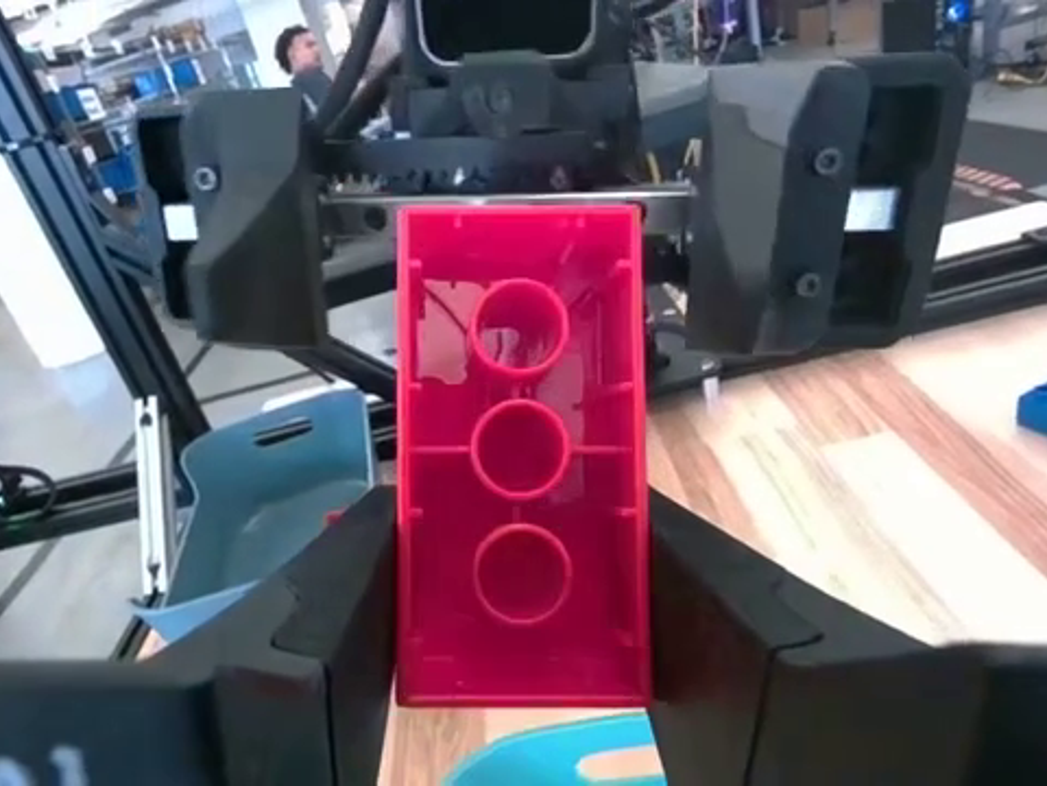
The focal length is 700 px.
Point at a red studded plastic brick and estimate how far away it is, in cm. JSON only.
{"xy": [522, 391], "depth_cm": 10.1}
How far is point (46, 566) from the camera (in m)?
2.339
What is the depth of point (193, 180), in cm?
15.8
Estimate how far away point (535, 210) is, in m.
0.096
